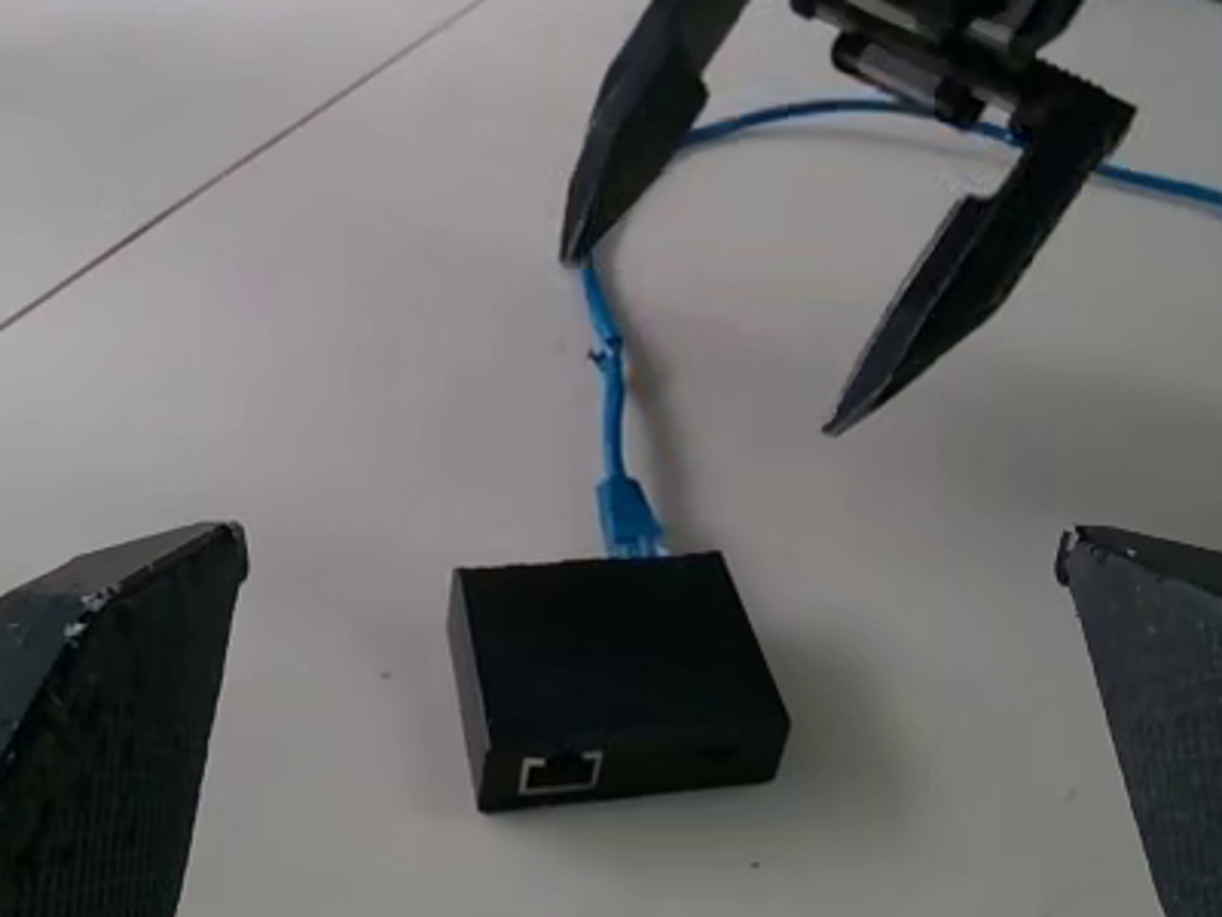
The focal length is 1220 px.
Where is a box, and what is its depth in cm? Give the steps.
Pixel: (612, 677)
Endpoints: (606, 559), (631, 797)
Span in pixels = √((631 − 606)² + (797 − 559)²) = 239 px
True span ≈ 4.6 cm
Depth = focal length × true span ÷ span in pixels = 1220 × 4.6 ÷ 239 = 23.5 cm
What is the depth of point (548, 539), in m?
0.273
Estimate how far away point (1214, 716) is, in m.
0.081
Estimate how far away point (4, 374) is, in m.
0.305
